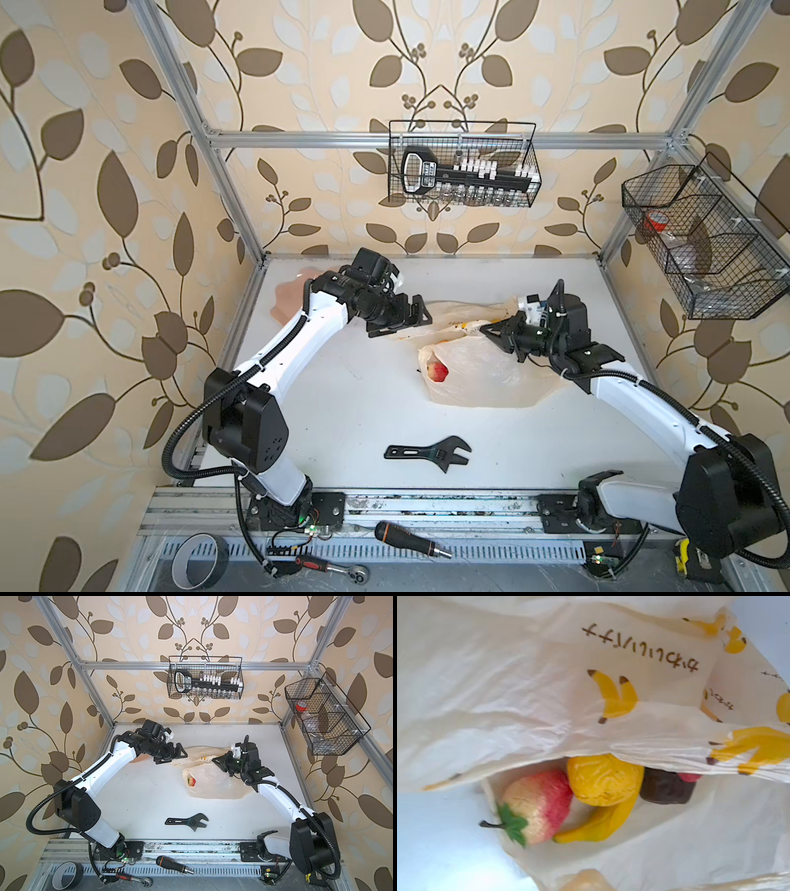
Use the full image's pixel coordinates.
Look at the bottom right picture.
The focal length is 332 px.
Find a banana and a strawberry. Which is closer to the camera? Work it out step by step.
Banana: at (603, 823), depth ≈ 31.7 cm
Strawberry: at (535, 810), depth ≈ 25.5 cm
Compare the depths: 25.5 < 31.7
Closer to the camera: strawberry
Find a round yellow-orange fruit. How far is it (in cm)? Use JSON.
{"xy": [603, 778], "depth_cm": 27.3}
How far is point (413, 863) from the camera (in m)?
0.247
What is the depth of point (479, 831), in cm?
27.3
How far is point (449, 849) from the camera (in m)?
0.261
